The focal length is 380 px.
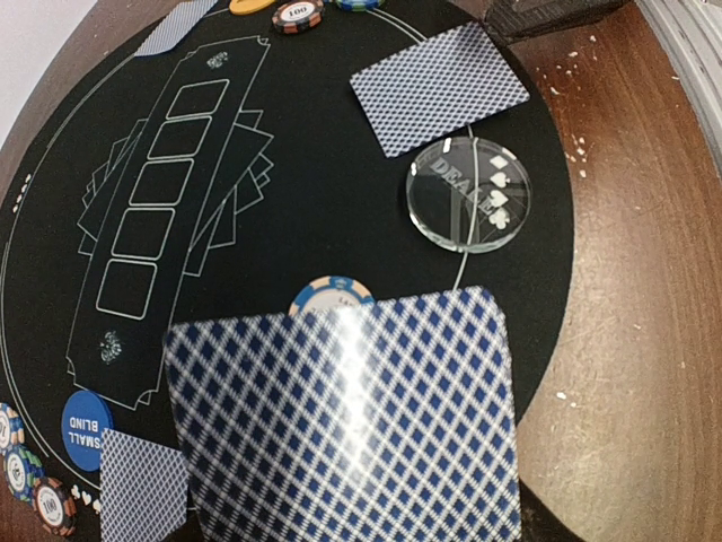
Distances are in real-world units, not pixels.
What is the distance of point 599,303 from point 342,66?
204 millimetres

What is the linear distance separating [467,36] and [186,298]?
0.708ft

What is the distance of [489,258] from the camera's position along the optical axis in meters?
0.167

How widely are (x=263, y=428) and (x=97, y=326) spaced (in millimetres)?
198

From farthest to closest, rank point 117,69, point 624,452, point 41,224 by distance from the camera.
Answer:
point 117,69 → point 41,224 → point 624,452

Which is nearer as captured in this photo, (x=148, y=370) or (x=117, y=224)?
(x=148, y=370)

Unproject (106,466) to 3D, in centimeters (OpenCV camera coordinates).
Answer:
(-14.7, 10.2, 15.9)

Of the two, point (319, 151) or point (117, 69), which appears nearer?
point (319, 151)

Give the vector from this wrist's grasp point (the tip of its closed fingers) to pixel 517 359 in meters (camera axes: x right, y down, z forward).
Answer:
(0.061, -0.020, 0.059)

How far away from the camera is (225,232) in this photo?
192 mm

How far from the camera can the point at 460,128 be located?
0.184m

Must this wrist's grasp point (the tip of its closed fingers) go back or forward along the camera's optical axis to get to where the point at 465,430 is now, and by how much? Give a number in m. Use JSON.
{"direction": "back", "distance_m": 0.030}

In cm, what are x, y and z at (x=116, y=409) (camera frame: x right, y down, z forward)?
(-14.2, 7.1, 17.2)

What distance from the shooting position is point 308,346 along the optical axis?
0.208ft

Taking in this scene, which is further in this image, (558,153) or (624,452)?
(558,153)

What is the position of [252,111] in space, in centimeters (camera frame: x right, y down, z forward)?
(-7.6, -10.9, 21.7)

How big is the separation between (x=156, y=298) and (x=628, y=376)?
0.798 ft

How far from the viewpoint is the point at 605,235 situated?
0.537 feet

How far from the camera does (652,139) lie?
0.574 ft

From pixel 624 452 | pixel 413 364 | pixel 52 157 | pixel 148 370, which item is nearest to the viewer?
pixel 413 364

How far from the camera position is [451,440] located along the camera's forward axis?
0.204 ft

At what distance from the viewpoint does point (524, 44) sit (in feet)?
0.684

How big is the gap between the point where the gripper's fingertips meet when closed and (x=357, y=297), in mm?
82

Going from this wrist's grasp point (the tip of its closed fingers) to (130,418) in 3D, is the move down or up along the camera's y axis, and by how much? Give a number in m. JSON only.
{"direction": "down", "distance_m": 0.021}

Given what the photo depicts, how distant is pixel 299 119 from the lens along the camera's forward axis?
20.9 centimetres

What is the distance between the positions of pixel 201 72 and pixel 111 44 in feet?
0.685

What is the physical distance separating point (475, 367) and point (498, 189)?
128 mm
